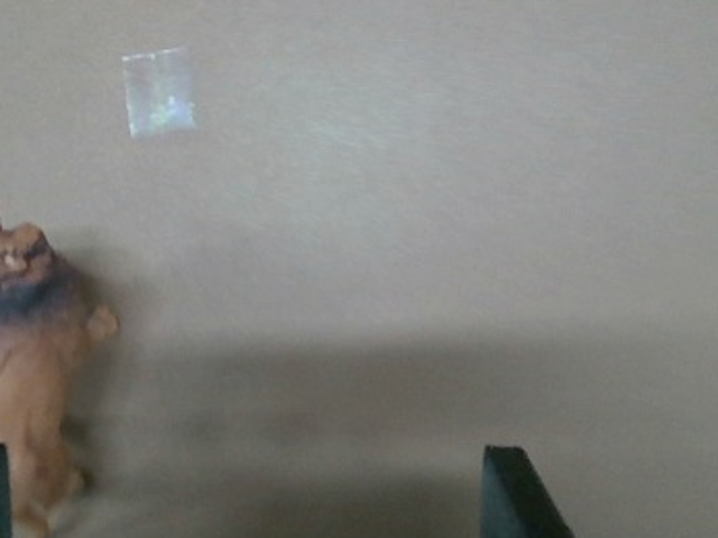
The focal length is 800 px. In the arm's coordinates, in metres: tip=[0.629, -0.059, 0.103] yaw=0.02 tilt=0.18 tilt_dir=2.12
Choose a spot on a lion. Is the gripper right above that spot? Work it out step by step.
Lion: pixel (23, 315)
Spot straight below the gripper: (298, 365)
Error right in the picture ≈ -0.071 m
Error up in the picture ≈ 0.024 m
Picture right, in the arm's axes = (cos(yaw), sin(yaw)) = (cos(0.02), sin(0.02)) = (1.000, 0.020)
Picture up, in the arm's axes = (-sin(yaw), cos(yaw)) = (-0.020, 1.000)
Move = error right · picture right + error up · picture up = -0.071 · (1.000, 0.020) + 0.024 · (-0.020, 1.000) = (-0.071, 0.023) m
Target = tip + move = (0.629, -0.059) + (-0.071, 0.023) = (0.558, -0.036) m
Distance to move = √((-0.071)² + 0.023²) = 0.075 m
Lined up (within 0.02 m)? 0.075 ≥ 0.02, so no
